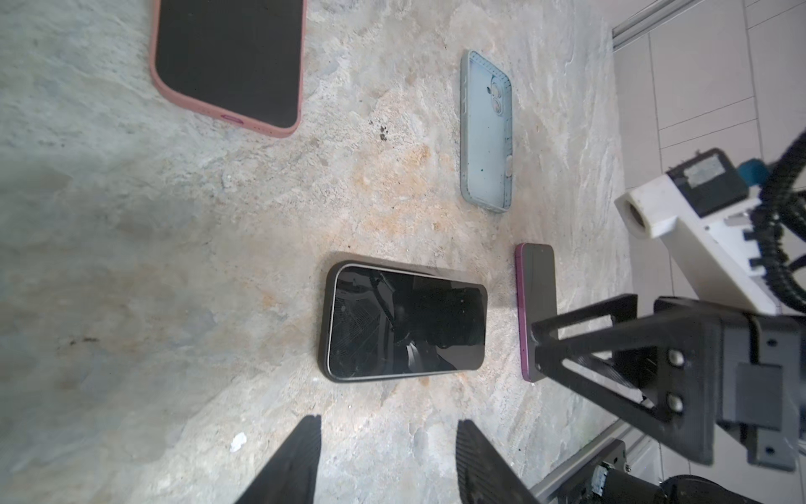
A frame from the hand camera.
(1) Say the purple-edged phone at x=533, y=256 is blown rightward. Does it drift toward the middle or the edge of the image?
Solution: The edge
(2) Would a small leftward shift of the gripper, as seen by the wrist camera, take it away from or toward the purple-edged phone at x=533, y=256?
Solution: Away from
